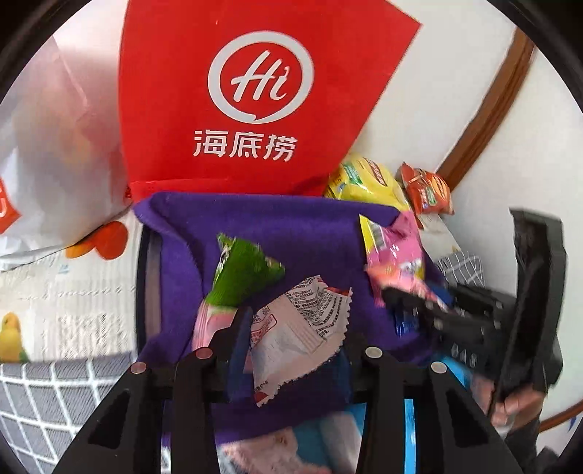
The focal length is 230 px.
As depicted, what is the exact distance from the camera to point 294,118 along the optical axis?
0.182 meters

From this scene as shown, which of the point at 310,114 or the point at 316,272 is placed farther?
the point at 316,272

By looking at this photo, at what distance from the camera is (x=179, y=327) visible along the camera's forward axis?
0.145m

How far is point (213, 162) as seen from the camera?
0.195 meters

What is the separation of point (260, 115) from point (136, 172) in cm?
12.4

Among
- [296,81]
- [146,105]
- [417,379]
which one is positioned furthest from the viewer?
[296,81]

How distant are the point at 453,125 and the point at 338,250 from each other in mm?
498

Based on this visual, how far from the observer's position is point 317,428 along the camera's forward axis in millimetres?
133

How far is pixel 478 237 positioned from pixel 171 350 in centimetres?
70.9

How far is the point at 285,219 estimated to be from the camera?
258 millimetres

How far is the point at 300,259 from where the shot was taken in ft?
0.782

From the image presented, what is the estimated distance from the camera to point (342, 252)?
264 millimetres

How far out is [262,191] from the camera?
0.793 feet

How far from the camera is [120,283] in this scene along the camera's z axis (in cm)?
15.9

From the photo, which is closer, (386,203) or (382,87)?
(382,87)

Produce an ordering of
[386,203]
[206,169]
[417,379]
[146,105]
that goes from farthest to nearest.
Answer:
1. [386,203]
2. [206,169]
3. [146,105]
4. [417,379]

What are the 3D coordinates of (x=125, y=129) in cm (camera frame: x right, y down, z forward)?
(-13.2, -9.0, 12.9)

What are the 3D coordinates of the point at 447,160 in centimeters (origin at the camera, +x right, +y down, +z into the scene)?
(45.1, -22.9, 50.9)

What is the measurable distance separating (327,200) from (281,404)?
0.727 ft

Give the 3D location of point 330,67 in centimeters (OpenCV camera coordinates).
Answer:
(3.3, -14.3, 14.6)

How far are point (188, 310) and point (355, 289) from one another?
0.173 m

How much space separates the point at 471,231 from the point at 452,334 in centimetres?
54.1

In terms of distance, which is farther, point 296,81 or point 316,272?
point 316,272
